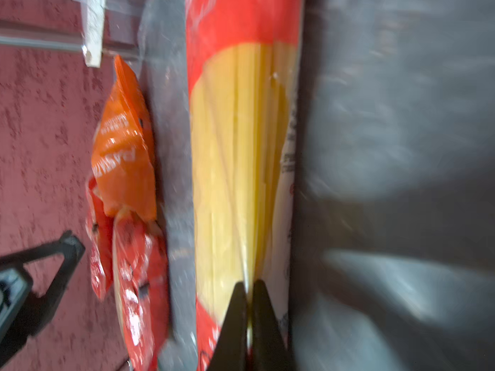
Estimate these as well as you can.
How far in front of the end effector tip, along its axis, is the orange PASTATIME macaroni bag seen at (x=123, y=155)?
0.198m
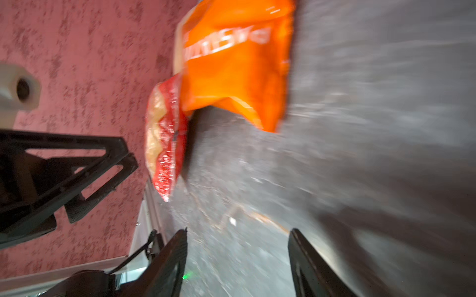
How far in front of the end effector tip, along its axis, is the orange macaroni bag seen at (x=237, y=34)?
0.106m
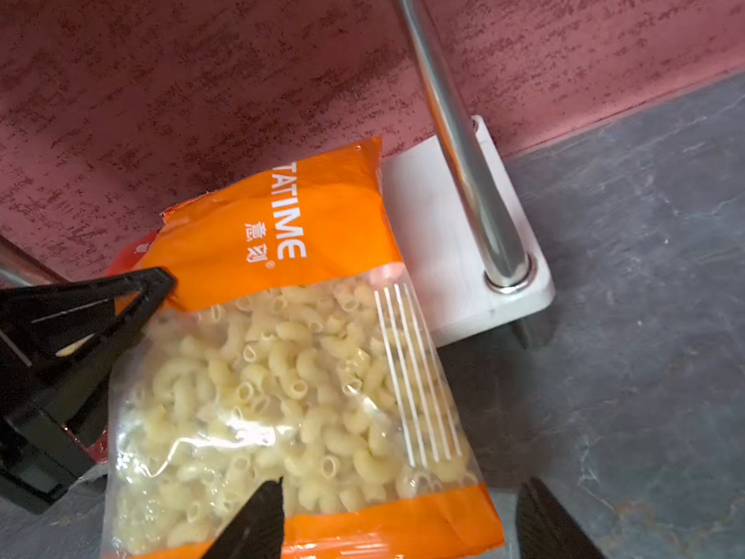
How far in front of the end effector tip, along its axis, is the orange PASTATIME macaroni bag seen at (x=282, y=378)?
0.079m
